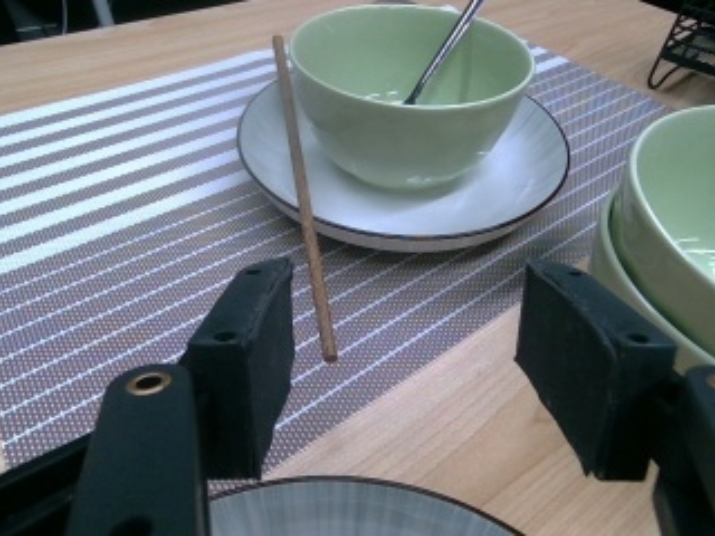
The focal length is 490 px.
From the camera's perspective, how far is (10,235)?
0.797ft

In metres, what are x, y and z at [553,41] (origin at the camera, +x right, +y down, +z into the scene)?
(0.178, -0.207, 0.439)

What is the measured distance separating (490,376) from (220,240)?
146mm

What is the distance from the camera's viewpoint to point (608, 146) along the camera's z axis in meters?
0.322

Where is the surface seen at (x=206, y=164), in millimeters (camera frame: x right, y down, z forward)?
(-90, -62, 290)

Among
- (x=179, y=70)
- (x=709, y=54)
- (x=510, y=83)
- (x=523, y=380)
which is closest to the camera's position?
(x=523, y=380)

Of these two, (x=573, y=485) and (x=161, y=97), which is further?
(x=161, y=97)

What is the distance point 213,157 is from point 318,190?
76 millimetres

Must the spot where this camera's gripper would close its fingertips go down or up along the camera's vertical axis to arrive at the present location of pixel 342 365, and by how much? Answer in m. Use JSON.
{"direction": "down", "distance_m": 0.032}

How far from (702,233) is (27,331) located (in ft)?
0.951

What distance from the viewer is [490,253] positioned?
0.248 meters

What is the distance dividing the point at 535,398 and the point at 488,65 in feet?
0.603

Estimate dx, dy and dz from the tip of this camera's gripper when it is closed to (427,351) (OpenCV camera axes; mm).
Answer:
(20, 28, 93)

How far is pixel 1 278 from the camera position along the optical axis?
0.224m

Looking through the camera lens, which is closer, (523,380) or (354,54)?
(523,380)

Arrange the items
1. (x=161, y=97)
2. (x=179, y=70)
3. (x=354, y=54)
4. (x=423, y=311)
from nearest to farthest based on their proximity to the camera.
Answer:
1. (x=423, y=311)
2. (x=354, y=54)
3. (x=161, y=97)
4. (x=179, y=70)

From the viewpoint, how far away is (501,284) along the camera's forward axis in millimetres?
234

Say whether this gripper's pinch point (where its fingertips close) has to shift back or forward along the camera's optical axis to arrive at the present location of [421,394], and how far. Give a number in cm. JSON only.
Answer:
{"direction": "forward", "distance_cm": 7.9}

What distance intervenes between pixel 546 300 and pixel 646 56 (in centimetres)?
44.5

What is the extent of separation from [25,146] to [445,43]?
258mm

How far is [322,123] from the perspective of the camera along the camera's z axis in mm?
231

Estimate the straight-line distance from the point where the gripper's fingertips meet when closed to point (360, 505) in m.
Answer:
0.061

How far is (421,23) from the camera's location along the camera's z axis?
281 mm

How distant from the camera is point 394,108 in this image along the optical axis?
0.200 metres

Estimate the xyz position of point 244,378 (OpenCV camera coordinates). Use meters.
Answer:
(-0.017, 0.016, 0.072)

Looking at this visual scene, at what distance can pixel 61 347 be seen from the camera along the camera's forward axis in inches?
7.89

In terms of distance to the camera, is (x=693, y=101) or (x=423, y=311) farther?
(x=693, y=101)
